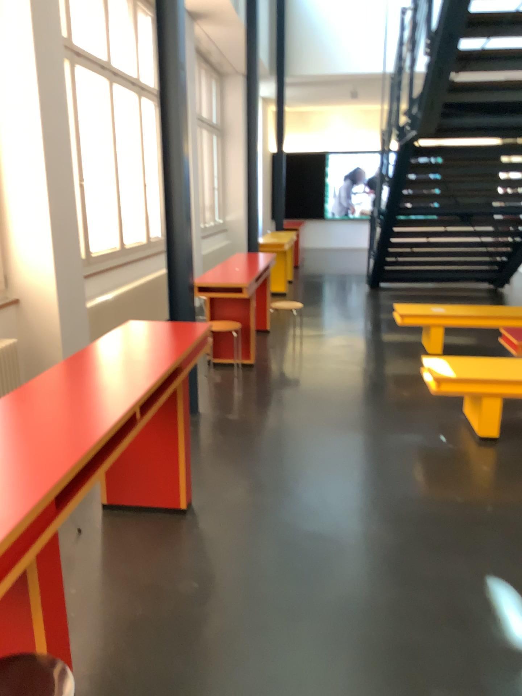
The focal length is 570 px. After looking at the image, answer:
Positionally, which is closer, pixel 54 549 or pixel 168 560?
pixel 54 549

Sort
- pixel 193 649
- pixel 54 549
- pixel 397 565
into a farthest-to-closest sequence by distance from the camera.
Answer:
pixel 397 565
pixel 193 649
pixel 54 549

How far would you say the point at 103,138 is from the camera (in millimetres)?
4695

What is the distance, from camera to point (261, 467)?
3500 mm

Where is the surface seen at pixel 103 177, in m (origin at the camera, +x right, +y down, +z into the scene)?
(-1.29, -1.35, 4.72)

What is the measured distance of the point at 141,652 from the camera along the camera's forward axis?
207 centimetres

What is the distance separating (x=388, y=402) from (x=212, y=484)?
182 cm

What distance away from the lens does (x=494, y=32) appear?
13.3 feet

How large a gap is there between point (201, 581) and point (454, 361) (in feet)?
8.36

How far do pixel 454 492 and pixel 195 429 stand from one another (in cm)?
177

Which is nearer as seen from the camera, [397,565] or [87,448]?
[87,448]

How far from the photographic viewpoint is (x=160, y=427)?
2898 millimetres

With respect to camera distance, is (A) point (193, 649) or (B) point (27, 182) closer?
(A) point (193, 649)

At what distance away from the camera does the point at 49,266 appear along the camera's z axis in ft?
12.9

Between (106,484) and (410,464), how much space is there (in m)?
1.81

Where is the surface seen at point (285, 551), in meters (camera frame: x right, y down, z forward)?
(0.12, 0.98, 2.66)

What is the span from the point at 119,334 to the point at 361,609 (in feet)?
5.59

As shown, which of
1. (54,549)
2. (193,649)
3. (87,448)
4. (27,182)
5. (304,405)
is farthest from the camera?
(304,405)

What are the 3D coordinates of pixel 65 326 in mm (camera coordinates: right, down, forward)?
(-1405, -102, 4129)

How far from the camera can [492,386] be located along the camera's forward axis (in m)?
3.76

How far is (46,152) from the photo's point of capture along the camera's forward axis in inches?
148

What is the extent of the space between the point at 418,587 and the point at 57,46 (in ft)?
12.6

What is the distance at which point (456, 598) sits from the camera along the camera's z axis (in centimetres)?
235
